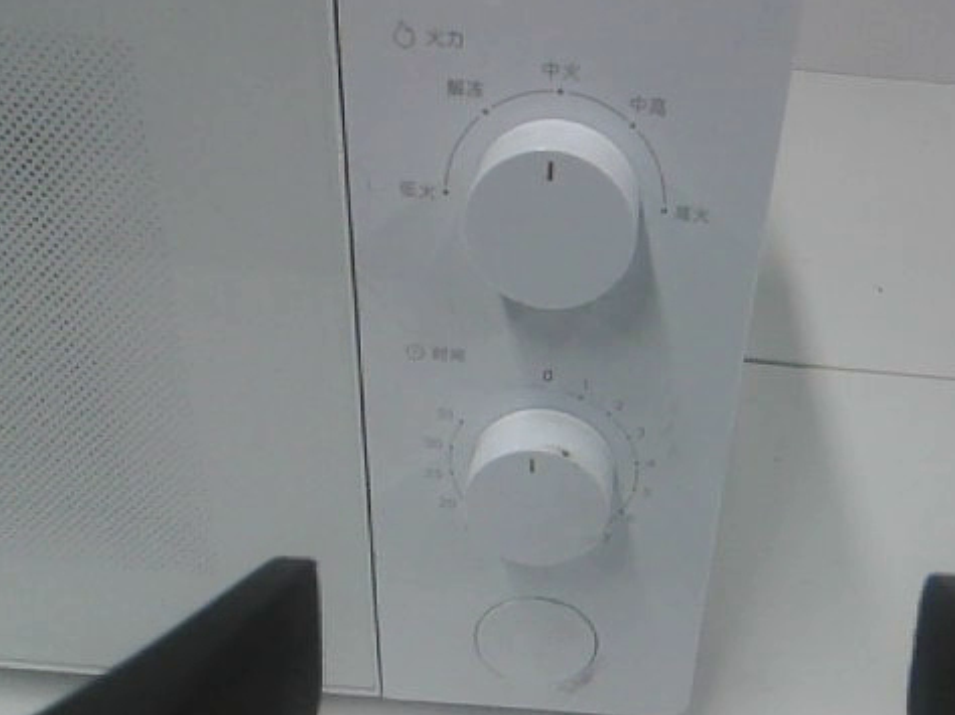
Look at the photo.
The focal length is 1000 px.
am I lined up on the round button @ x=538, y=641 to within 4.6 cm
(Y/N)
N
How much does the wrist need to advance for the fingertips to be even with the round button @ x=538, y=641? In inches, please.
About 5.6 in
